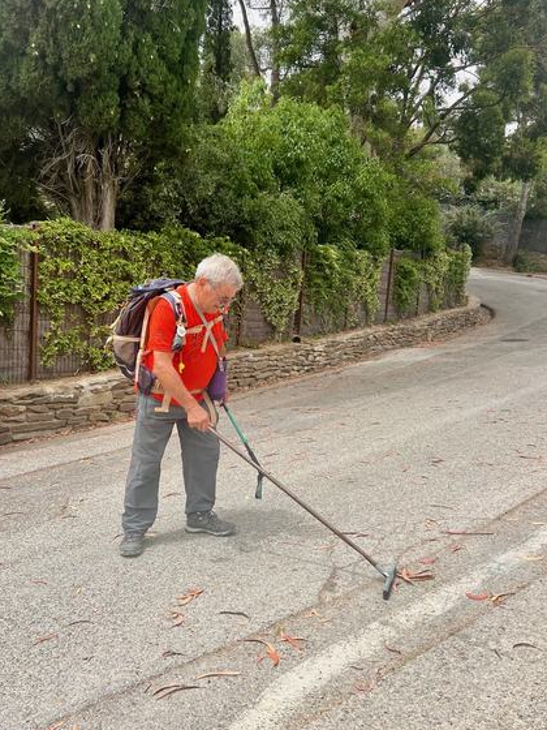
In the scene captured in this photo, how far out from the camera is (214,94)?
16.2 m

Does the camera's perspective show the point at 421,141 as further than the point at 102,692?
Yes

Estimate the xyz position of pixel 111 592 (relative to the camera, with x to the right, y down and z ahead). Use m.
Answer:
(-0.90, 1.26, 4.04)

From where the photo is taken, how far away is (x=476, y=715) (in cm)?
290

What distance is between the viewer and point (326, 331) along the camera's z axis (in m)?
14.6

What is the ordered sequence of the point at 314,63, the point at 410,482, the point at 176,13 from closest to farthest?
1. the point at 410,482
2. the point at 176,13
3. the point at 314,63

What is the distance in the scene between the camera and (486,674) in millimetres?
3175

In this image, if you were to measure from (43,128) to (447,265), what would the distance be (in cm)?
1308

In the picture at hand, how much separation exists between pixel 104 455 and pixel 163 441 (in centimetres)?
298

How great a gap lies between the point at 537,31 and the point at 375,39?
8.37 m

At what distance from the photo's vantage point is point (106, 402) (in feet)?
30.0

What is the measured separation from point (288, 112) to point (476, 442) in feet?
28.9

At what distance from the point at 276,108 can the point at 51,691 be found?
12790 millimetres

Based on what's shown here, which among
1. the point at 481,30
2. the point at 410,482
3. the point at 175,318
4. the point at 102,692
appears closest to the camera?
the point at 102,692

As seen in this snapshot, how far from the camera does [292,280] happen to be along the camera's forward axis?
13053mm

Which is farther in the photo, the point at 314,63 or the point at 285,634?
the point at 314,63

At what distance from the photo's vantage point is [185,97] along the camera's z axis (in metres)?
9.83

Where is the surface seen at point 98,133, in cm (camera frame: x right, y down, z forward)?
(-222, -292, 940)

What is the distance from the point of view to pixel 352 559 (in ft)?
14.6

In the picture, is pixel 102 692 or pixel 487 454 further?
pixel 487 454

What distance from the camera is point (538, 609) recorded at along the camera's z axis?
3.76 m

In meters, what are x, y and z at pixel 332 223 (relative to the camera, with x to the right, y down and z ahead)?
(1.16, -2.76, 14.62)

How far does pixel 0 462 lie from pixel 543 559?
5.22 m
